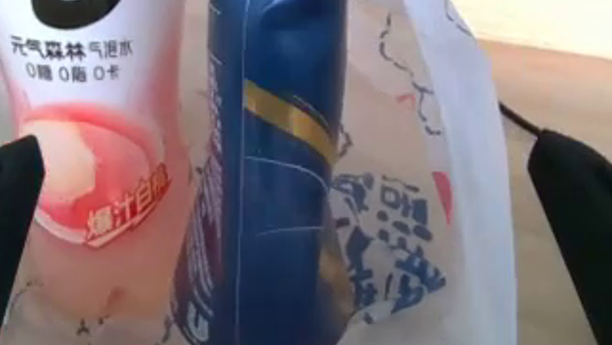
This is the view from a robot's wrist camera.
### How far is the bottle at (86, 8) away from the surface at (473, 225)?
0.120m

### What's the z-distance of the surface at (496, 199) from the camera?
0.181m

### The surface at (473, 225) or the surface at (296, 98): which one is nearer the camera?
The surface at (296, 98)

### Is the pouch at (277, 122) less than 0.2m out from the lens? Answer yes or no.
Yes

